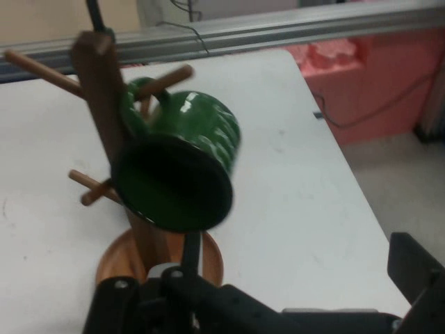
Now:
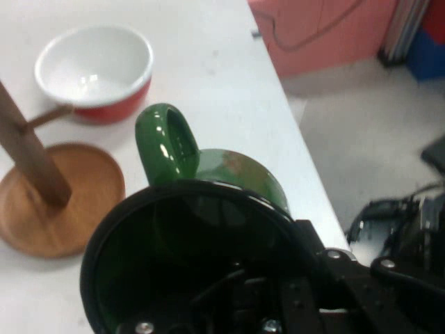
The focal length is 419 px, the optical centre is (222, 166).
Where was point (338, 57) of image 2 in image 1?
[376, 131]
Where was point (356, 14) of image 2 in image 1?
[394, 92]
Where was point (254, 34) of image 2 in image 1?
[316, 115]
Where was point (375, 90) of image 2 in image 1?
[413, 164]
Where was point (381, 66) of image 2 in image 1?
[418, 141]
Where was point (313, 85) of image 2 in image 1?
[352, 158]
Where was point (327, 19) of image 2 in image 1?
[366, 96]
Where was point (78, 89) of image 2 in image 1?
hidden
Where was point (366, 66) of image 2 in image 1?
[402, 140]
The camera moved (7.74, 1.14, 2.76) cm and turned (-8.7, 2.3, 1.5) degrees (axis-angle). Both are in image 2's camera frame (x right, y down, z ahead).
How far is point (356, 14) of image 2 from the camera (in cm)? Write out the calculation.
In image 1: (394, 92)
Lens distortion: small
Without the rotation = (394, 92) rotated by (8.7, -2.3, -1.5) degrees = (378, 21)
Disparity in x = 378 − 356 = 22 px
Pixels from centre = 378 − 222 = 156 px
Depth = (focal length × move right − pixels from centre × move ahead) ÷ disparity = (419 × 7.74 − 156 × 2.76) ÷ 22 = (3243.06 − 430.56) ÷ 22 = 2812.5 ÷ 22 = 127.8 cm
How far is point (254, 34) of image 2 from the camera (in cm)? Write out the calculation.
In image 1: (316, 115)
Lens distortion: small
Without the rotation = (316, 115) rotated by (8.7, -2.3, -1.5) degrees = (299, 47)
Disparity in x = 299 − 254 = 45 px
Pixels from centre = 299 − 222 = 77 px
Depth = (focal length × move right − pixels from centre × move ahead) ÷ disparity = (419 × 7.74 − 77 × 2.76) ÷ 45 = (3243.06 − 212.52) ÷ 45 = 3030.54 ÷ 45 = 67.3 cm
